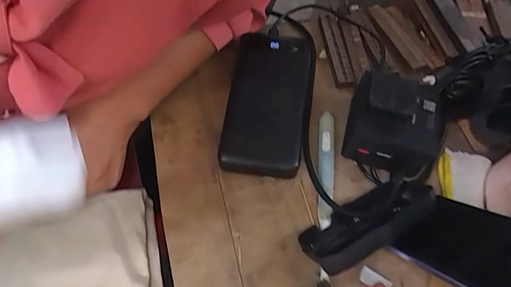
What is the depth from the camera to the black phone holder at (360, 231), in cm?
29.0
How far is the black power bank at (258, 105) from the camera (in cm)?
36.1
